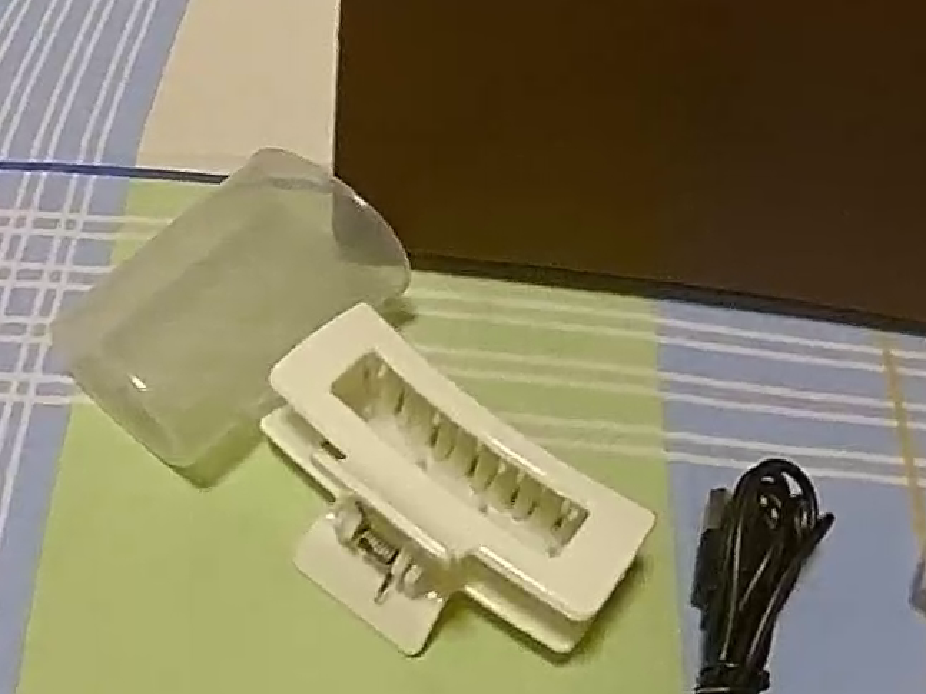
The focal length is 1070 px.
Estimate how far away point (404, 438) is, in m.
0.232
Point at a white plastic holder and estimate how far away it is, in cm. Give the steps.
Position in the image: (442, 507)
Edge pixels: (284, 405), (588, 626)
Size in pixels = sqrt((588 - 284)**2 + (626 - 405)**2) = 376 px
True size ~ 7.9 cm
Distance from the camera = focal length * true size / size in pixels = 1070 * 7.9 / 376 = 22.5 cm
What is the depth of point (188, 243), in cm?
24.1
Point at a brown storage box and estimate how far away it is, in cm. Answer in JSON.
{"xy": [594, 75], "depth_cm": 21.0}
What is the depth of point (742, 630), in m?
0.226
